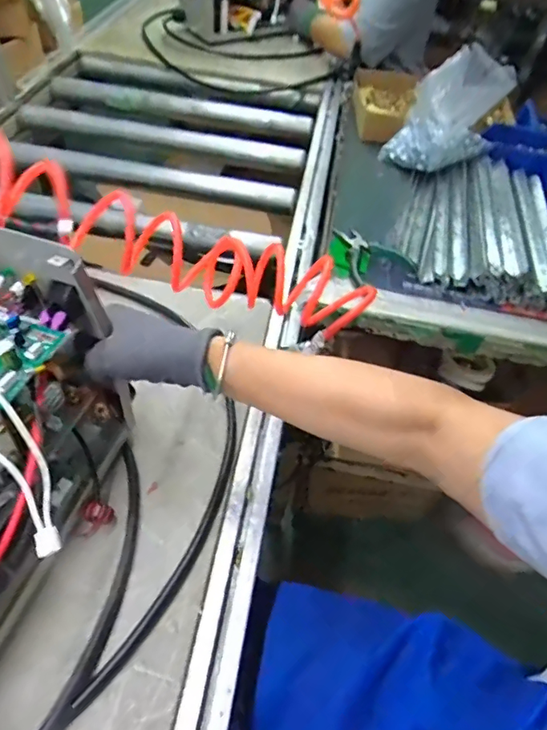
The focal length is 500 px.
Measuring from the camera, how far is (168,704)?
0.389 m

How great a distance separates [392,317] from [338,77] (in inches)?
32.55

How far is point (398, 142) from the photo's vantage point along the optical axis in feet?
3.005

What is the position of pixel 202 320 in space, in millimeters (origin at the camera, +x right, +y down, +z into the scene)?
(-100, -63, 699)

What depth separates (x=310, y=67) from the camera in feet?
4.435

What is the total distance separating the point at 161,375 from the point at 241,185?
1.993 ft

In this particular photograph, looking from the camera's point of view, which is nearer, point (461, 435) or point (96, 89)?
point (461, 435)

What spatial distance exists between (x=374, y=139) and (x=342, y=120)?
14.5 cm

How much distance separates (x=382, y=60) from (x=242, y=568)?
1.269 m

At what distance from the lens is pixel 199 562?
18.05 inches

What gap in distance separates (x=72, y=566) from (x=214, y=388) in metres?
0.216

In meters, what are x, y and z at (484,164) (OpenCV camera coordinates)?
(0.370, -0.353, 0.871)

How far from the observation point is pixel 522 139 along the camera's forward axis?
100.6 cm

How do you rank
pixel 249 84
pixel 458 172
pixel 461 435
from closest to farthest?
pixel 461 435, pixel 458 172, pixel 249 84

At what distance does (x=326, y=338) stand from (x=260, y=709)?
1.169 feet

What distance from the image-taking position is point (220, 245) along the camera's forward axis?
0.524 metres

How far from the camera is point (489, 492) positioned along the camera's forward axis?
11.66 inches

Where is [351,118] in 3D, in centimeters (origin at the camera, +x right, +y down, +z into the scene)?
(16.8, -53.0, 106.5)

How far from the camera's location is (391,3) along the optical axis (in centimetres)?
115.2

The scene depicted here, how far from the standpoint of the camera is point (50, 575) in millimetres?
440

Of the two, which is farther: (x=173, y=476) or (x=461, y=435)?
(x=173, y=476)

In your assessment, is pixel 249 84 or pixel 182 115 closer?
pixel 182 115

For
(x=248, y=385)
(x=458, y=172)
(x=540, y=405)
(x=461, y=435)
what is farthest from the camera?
(x=540, y=405)
